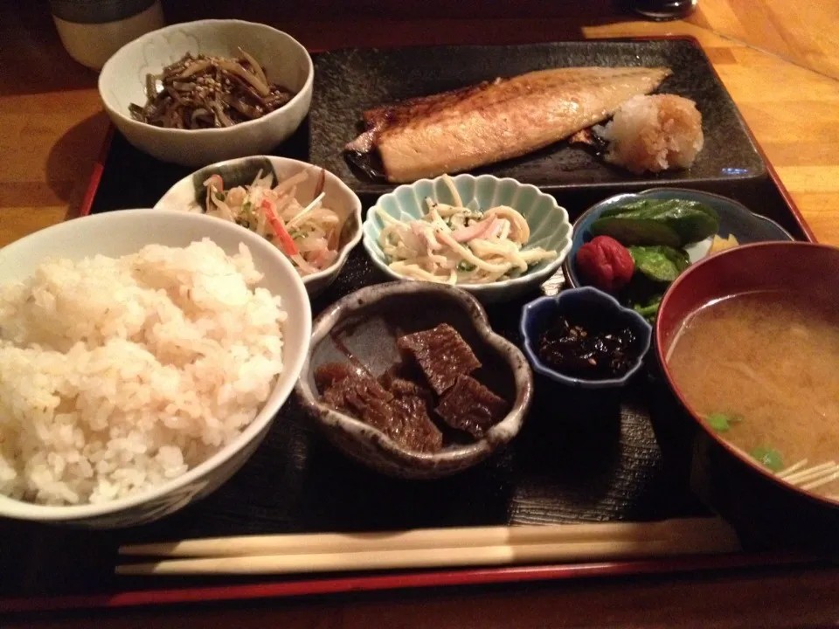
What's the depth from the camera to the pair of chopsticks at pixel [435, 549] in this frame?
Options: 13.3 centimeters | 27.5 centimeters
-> 27.5 centimeters
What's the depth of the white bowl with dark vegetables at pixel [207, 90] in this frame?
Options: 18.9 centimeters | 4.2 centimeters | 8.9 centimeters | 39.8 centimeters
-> 39.8 centimeters
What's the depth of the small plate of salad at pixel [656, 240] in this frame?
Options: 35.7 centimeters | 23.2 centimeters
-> 35.7 centimeters
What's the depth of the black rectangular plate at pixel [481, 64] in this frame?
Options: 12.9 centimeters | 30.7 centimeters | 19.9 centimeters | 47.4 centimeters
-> 47.4 centimeters
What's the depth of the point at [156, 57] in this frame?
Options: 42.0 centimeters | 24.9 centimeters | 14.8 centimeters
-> 42.0 centimeters
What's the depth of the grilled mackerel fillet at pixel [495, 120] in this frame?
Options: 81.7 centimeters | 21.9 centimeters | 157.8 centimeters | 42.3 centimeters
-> 42.3 centimeters
